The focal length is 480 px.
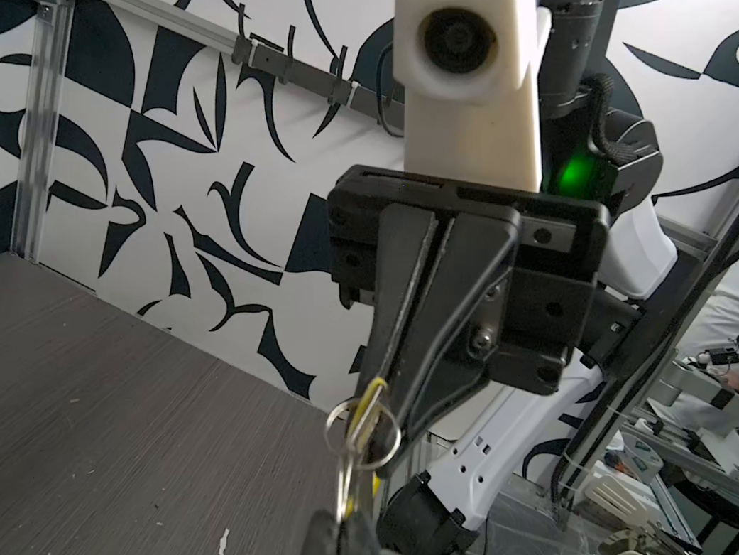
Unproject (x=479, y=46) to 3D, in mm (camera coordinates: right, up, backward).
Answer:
(28, 57, -127)

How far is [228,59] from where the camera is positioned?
704 mm

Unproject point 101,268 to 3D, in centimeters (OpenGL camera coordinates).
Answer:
(-49.8, 1.7, -84.4)

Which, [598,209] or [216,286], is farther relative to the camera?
[216,286]

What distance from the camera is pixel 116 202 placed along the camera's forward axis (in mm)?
801

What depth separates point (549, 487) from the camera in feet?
2.71

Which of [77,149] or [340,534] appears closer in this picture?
[340,534]

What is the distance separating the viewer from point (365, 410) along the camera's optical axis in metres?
0.12

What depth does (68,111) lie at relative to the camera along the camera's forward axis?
767 mm

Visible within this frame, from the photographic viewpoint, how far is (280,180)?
747 mm

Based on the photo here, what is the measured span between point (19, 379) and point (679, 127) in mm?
904

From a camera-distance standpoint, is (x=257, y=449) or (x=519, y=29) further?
(x=257, y=449)

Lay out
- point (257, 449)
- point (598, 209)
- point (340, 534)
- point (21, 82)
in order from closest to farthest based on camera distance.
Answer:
point (340, 534) < point (598, 209) < point (257, 449) < point (21, 82)

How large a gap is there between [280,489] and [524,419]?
0.32m

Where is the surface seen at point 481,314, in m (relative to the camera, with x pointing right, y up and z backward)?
(0.038, -0.012, -0.167)

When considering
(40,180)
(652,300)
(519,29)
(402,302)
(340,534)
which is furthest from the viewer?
(40,180)

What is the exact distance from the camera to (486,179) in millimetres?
181

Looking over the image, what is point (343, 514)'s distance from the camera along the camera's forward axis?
0.09 meters

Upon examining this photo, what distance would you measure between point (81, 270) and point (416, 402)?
0.91 meters

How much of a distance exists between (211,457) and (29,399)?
0.766ft

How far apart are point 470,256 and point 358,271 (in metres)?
0.06

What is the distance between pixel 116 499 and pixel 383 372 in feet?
1.66

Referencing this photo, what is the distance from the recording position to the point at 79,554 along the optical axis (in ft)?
1.44
